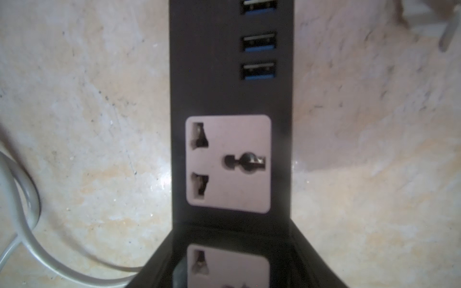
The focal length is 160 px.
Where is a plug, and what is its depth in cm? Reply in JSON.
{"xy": [228, 142], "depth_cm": 6.3}
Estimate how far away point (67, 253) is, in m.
0.179
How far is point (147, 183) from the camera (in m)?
0.139
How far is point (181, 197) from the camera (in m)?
0.068
